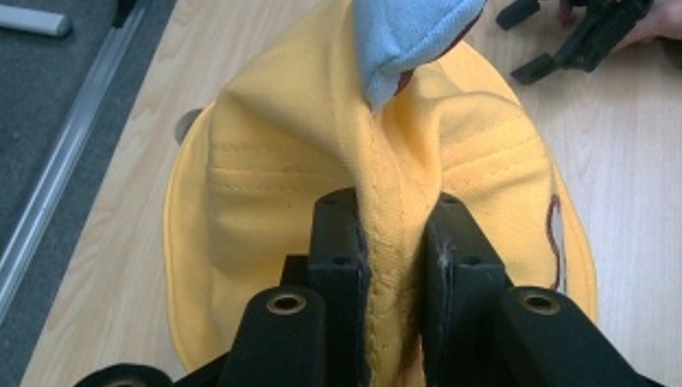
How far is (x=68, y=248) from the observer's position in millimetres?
1175

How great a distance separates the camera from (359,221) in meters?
0.09

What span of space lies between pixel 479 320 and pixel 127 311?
0.44 metres

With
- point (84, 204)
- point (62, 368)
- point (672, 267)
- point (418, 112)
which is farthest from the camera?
point (84, 204)

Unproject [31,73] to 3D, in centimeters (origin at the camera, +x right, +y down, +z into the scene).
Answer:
(-91.2, -35.4, 140.8)

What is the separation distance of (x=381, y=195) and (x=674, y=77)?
1.655ft

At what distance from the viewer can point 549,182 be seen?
0.432 ft

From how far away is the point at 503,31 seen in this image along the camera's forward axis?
1.680 feet

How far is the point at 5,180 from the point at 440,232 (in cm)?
150.5

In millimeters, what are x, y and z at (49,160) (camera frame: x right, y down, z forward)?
(-788, -88, 1281)

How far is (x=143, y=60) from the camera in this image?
1.37 meters

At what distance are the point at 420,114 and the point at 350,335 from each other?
0.174 feet

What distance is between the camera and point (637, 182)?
1.411 feet

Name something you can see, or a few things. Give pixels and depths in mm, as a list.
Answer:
- yellow fabric (392, 280): 91 mm
- blue ear (418, 12): 84 mm

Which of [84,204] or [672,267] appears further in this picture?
[84,204]

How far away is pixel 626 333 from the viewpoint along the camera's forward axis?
1.256 feet

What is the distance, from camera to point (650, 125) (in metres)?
0.45

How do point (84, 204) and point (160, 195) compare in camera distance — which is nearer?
point (160, 195)
